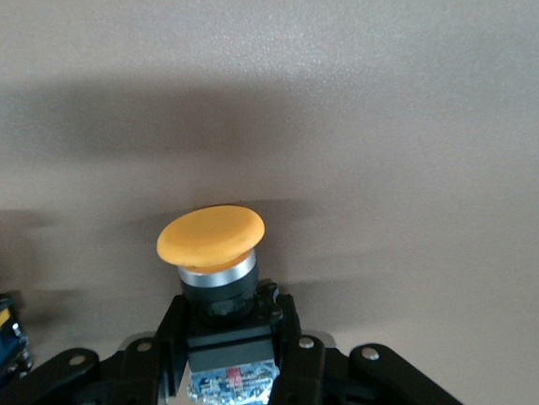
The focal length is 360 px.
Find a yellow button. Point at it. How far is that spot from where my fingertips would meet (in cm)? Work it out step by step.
Where the fingertips would meet: pixel (233, 314), depth ~ 16.4 cm
Yellow button: pixel (208, 237), depth ~ 13.5 cm
Ahead = object depth - fingertip depth = 13.5 - 16.4 = -2.9 cm
Right of the fingertips ~ -0.7 cm
Down from the fingertips ~ -3.9 cm
Straight-line distance = sqrt(ahead**2 + right**2 + down**2) = sqrt((-2.9)**2 + (-0.7)**2 + (-3.9)**2) = 4.9 cm
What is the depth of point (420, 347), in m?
0.178
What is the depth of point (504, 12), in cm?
13.9
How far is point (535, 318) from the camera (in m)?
0.177
